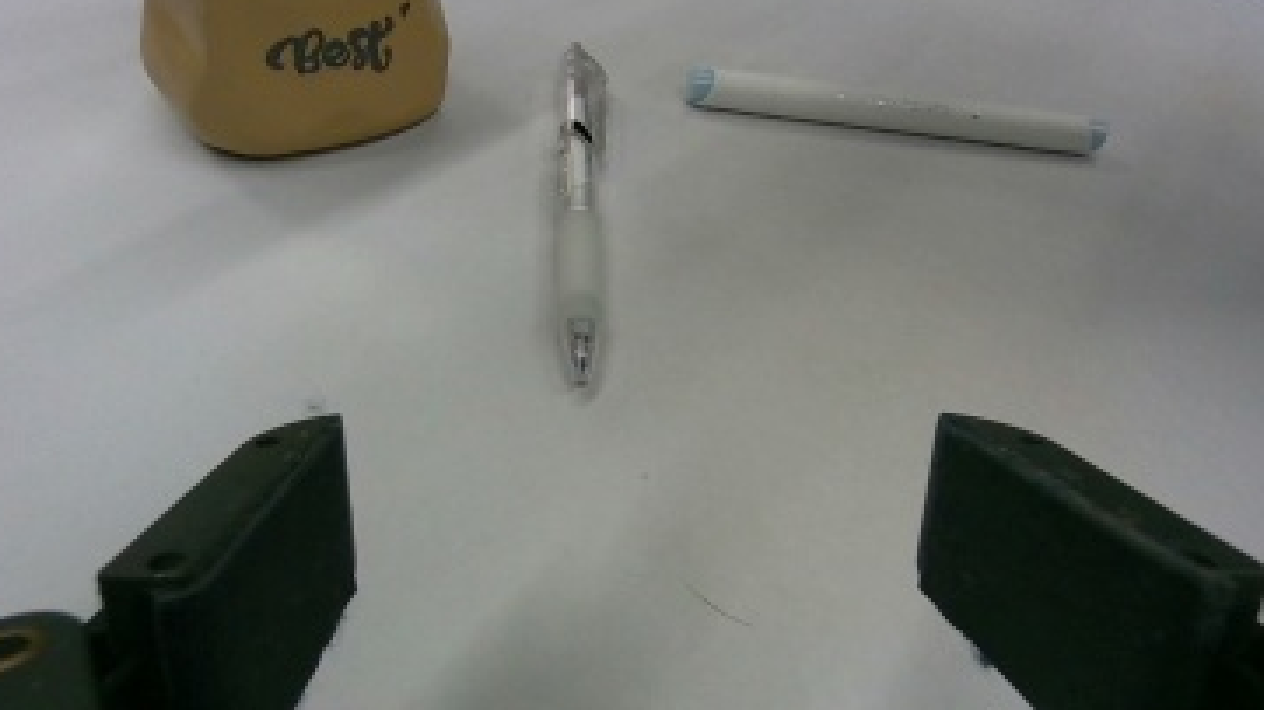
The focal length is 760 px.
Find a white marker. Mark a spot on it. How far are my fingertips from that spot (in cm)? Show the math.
Where the fingertips would meet: at (642, 453), depth ≈ 11.4 cm
White marker: at (894, 110), depth ≈ 25.8 cm
Ahead = object depth - fingertip depth = 25.8 - 11.4 = 14.4 cm
Right of the fingertips ≈ 9.8 cm
Down from the fingertips ≈ -10.7 cm
Distance = √(ahead² + right² + down²) = √(14.4² + 9.8² + (-10.7)²) = 20.4 cm
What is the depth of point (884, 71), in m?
0.295
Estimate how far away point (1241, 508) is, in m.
0.178
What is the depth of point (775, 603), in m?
0.150
